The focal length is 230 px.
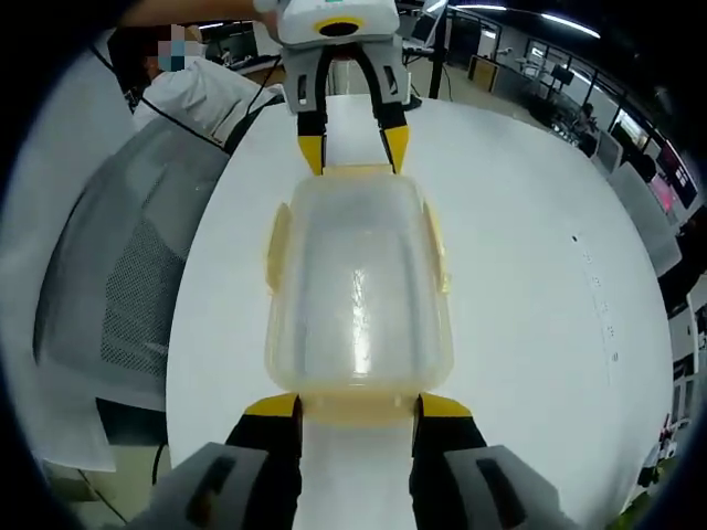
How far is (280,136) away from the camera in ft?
1.20

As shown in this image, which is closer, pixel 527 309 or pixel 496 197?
pixel 527 309

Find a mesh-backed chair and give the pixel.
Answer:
(122,276)

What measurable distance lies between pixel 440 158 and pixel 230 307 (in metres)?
0.37

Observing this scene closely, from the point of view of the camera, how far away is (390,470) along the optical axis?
0.15 meters

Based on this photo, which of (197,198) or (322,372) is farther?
(197,198)

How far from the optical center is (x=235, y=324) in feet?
0.69

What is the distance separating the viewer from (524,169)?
1.082 ft

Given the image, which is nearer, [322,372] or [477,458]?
[477,458]

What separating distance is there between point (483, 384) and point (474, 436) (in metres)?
0.15

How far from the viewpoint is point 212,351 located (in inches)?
7.68

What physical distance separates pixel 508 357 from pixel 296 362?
20.2cm

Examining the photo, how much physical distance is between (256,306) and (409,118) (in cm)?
46.1

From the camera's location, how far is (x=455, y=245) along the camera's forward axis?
24.6 centimetres

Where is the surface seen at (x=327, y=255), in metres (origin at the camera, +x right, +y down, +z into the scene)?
(-0.027, -0.025, 0.223)

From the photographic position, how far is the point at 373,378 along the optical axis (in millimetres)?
168

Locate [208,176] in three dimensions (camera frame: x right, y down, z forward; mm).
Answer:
(-262, -189, 323)

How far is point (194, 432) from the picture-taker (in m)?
0.15
